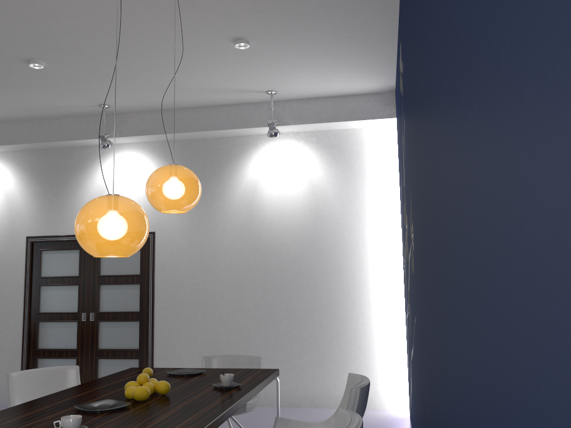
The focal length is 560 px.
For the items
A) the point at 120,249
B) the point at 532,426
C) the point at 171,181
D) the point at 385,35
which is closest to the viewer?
the point at 532,426

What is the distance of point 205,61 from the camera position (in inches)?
208

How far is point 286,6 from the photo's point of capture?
427cm

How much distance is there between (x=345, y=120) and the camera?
20.6 feet

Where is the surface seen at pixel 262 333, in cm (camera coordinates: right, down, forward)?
(-27, 139, 645)

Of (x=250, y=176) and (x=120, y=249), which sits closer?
(x=120, y=249)

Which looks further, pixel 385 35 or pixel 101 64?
pixel 101 64

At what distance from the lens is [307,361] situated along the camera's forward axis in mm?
6317

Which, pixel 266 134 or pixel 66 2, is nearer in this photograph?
pixel 66 2

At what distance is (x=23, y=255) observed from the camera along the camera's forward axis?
7.12 metres

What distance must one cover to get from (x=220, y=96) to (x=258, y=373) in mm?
3511

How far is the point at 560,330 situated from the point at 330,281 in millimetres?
5802

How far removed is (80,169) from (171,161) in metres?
1.23

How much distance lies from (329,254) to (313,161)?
112cm

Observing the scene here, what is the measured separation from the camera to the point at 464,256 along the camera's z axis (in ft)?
4.40

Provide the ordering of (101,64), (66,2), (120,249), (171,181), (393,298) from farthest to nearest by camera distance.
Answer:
(393,298) > (101,64) > (66,2) > (171,181) > (120,249)

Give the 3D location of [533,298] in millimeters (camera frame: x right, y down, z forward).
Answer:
(324, 111, 728)

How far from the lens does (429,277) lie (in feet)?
7.92

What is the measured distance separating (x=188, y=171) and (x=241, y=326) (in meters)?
3.37

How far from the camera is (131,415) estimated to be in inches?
102

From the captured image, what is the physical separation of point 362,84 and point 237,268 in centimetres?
255

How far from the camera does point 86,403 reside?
2.80 meters

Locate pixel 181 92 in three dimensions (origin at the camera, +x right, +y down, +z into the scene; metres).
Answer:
(-1.15, -1.34, 6.09)
